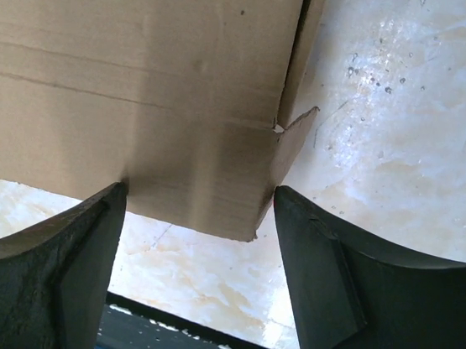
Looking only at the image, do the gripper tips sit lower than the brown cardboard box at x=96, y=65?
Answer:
Yes.
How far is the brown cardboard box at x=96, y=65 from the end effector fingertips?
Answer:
0.069m.
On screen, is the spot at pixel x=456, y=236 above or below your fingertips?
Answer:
Below.
